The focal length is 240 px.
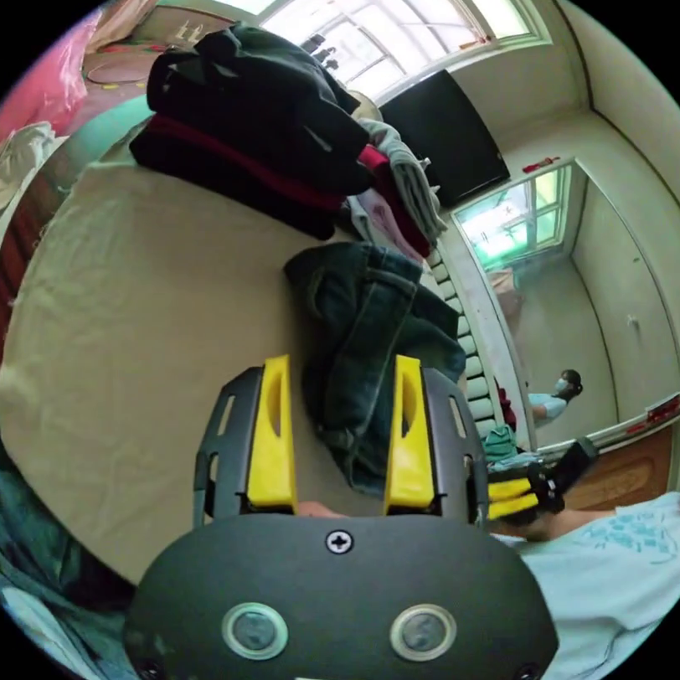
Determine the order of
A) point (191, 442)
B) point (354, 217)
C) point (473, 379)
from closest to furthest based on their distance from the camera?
point (191, 442) → point (354, 217) → point (473, 379)

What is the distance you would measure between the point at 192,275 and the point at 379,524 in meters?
0.309

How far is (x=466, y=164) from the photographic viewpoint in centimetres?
131.9

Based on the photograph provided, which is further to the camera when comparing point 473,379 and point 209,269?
point 473,379

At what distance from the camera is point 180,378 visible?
0.208 metres

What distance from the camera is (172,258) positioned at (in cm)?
23.6

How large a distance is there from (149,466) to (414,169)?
2.308 ft

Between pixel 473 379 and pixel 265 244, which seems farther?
pixel 473 379

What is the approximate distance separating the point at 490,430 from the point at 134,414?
1702mm

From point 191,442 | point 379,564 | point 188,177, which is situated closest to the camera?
point 379,564

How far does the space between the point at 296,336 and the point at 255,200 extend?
25.0cm

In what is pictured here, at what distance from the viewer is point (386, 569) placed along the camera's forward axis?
0.034 m

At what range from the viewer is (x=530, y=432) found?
3.878 feet

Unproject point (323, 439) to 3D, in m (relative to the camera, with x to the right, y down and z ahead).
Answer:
(-0.022, 0.131, 0.293)

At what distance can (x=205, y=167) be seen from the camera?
267mm

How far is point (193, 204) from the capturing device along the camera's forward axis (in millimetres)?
278

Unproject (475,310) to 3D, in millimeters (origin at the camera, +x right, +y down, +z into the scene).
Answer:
(987, -233, 1552)

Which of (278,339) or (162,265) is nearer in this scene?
(162,265)

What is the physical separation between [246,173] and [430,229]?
586 mm

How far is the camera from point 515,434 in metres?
1.226

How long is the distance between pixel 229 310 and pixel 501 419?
1.620 m

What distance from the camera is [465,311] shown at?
1.553 m

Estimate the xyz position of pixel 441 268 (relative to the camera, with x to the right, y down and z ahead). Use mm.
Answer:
(781, -564, 1681)
